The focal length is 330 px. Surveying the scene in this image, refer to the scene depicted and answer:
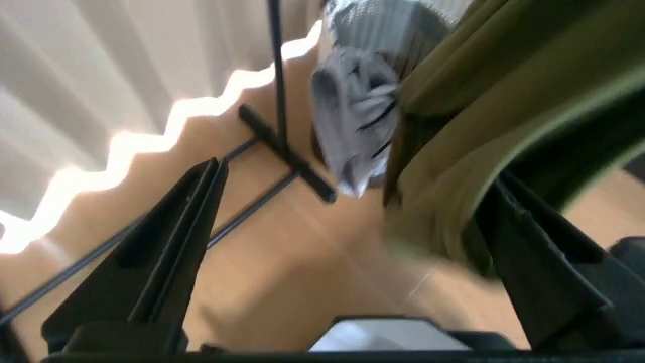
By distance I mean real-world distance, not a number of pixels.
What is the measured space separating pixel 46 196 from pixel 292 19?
2.646 ft

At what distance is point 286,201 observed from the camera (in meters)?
0.892

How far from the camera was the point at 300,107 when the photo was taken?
102.8cm

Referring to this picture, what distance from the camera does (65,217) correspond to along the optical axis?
2.710ft

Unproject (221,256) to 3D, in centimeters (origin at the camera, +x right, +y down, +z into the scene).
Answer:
(-24.1, 19.1, 81.7)

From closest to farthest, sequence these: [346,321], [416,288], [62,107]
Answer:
[346,321], [62,107], [416,288]

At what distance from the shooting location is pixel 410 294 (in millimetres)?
823

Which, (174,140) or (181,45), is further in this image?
(174,140)

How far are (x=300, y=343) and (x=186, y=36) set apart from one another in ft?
2.479

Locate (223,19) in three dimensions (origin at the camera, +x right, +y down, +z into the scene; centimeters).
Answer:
(-23.7, -39.7, 82.2)

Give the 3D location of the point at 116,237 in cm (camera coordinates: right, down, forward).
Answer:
(-49.6, 14.3, 80.7)

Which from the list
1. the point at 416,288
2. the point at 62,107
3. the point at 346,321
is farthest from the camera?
the point at 416,288

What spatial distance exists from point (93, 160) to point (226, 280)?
17.81 inches

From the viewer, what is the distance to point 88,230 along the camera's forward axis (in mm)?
818

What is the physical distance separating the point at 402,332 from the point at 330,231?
1.255 feet

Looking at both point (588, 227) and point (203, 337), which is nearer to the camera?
point (203, 337)

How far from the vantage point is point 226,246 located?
82.8 cm

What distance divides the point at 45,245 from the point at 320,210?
674 mm

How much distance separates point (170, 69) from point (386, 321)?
751mm

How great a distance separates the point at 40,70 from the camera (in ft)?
2.052

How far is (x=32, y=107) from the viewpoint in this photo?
64.4 centimetres

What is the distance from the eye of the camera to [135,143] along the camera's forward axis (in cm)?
90.0

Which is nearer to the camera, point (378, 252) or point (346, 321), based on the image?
point (346, 321)
